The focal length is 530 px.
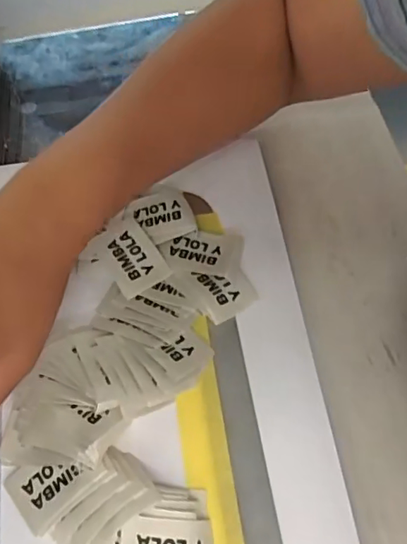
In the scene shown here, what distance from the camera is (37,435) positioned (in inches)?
10.71

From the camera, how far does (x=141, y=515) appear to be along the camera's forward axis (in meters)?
0.26

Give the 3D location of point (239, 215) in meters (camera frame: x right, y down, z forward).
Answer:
(0.022, -0.038, 0.356)

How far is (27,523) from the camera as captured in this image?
0.26 meters

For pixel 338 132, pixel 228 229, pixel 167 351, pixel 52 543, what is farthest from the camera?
pixel 338 132

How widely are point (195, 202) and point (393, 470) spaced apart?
195 millimetres

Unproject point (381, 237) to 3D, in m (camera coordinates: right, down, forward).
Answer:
(0.116, -0.023, 0.370)

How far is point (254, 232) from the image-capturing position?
34.9cm

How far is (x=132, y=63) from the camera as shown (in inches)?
16.87

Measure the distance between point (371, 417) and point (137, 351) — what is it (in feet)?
0.44

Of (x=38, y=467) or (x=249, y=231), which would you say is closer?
(x=38, y=467)

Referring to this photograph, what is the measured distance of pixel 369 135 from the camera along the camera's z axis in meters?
0.40

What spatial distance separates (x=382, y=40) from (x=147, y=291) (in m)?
0.18

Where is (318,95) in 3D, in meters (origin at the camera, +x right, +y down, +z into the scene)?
(0.076, -0.121, 0.369)

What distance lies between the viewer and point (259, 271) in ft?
1.10

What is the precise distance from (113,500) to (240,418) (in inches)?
3.14

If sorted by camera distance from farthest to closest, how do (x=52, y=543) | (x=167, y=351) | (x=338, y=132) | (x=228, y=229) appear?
(x=338, y=132) → (x=228, y=229) → (x=167, y=351) → (x=52, y=543)

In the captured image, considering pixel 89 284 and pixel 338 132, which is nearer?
pixel 89 284

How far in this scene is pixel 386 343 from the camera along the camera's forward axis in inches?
13.28

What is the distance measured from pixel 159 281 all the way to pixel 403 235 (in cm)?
16.7

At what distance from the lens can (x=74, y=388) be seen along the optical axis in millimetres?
279

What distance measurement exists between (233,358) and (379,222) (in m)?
0.15

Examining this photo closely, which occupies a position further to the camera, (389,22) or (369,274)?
(369,274)
